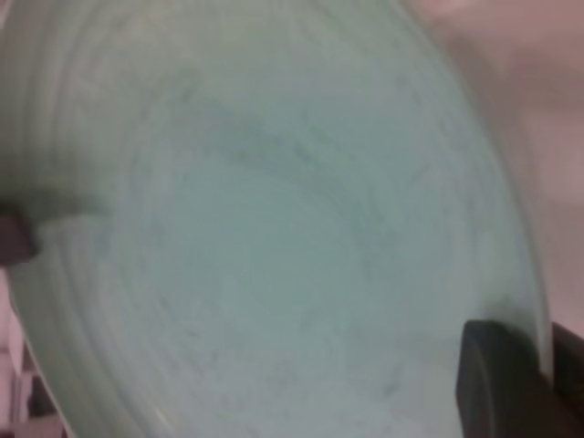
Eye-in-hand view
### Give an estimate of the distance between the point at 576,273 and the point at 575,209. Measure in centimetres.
2.3 cm

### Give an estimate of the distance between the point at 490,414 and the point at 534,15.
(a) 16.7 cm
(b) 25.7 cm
a

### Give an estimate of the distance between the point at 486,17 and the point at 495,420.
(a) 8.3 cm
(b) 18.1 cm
b

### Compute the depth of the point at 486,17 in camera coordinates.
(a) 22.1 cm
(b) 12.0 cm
a

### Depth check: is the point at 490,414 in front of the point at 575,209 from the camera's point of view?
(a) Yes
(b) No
a

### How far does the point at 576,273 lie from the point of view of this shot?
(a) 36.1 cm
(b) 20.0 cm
b

